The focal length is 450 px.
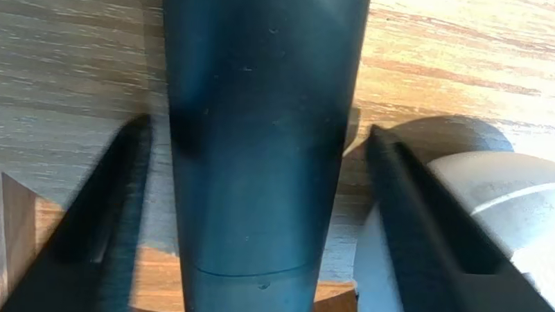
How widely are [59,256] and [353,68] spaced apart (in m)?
0.07

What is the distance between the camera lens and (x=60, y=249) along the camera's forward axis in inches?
3.05

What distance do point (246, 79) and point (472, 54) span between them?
77mm

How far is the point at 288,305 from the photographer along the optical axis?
5.56 inches

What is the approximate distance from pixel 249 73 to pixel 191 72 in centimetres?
1.3

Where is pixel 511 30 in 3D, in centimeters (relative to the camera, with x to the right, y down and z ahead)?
(6.7, -3.6, 13.7)

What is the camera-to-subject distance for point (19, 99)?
11.3cm

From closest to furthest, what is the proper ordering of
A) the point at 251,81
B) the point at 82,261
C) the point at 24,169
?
1. the point at 82,261
2. the point at 251,81
3. the point at 24,169

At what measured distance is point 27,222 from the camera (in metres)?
0.22

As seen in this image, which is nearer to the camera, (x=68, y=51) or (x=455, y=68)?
(x=68, y=51)

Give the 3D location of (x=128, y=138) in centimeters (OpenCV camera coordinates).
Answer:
(-3.7, -0.5, 10.9)

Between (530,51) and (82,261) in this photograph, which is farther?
(530,51)

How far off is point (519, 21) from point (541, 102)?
1.29 inches

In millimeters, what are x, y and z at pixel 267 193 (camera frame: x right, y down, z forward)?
(-3, 9, 114)

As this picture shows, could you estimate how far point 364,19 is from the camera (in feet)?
0.34

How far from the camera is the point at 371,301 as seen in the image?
0.13 metres

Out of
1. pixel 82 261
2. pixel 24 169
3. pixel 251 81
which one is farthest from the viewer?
pixel 24 169

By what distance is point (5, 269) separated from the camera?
0.18 metres

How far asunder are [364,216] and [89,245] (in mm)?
107

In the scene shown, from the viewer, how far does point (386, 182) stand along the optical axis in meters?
0.11

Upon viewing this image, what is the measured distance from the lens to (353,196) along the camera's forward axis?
0.16 m

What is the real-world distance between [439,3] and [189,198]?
8.6 cm

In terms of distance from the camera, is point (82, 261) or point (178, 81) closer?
point (82, 261)
